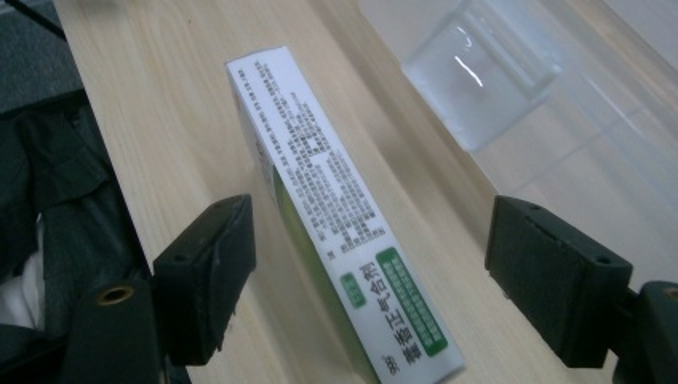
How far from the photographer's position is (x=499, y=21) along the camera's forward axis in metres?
0.162

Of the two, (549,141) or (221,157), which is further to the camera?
(549,141)

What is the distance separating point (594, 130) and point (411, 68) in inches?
6.58

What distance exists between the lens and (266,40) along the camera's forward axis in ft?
0.875

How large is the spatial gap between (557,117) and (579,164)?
0.040 meters

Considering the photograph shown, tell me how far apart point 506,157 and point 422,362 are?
0.185 m

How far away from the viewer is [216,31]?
26.6cm

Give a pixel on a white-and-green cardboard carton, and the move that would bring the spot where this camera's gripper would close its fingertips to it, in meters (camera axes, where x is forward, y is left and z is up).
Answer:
[344,232], offset (0.006, 0.007, -0.007)

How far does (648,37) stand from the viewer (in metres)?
0.303

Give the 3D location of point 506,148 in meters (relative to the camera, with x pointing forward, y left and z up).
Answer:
(0.250, -0.121, 0.032)

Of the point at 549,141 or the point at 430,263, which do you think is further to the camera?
the point at 549,141

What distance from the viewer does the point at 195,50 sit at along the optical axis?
257 mm

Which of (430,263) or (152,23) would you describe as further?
(152,23)

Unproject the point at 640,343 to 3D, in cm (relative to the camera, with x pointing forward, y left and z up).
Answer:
(6.1, -5.4, -2.7)

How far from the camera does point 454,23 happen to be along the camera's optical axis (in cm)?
18.0

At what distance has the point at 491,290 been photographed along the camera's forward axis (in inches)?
8.28

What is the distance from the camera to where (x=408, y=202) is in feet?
0.744

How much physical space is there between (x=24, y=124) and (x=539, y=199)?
439 mm
